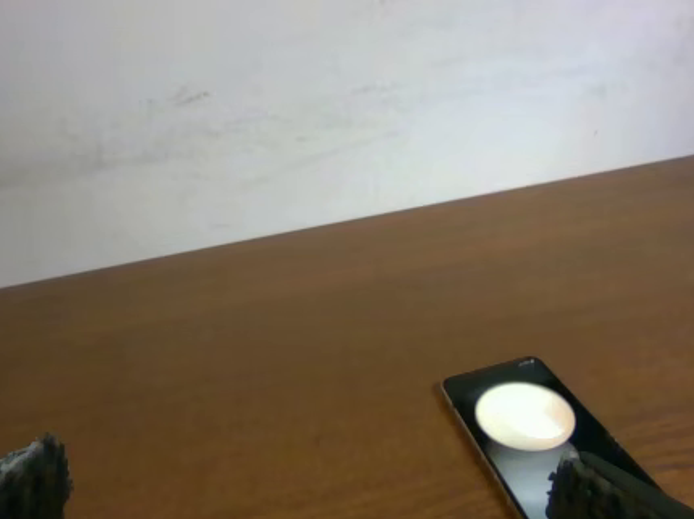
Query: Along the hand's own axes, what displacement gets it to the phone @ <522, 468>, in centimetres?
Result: 11.1 centimetres to the right / 14.1 centimetres down / 14.4 centimetres forward
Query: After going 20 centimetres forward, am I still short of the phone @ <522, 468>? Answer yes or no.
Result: no
